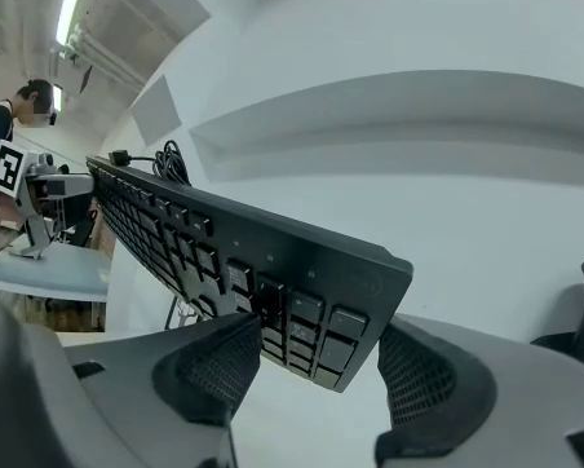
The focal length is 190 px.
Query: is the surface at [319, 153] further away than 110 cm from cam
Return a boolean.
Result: False
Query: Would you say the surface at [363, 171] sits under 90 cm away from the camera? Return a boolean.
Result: True
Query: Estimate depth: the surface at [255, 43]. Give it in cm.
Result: 42.2 cm
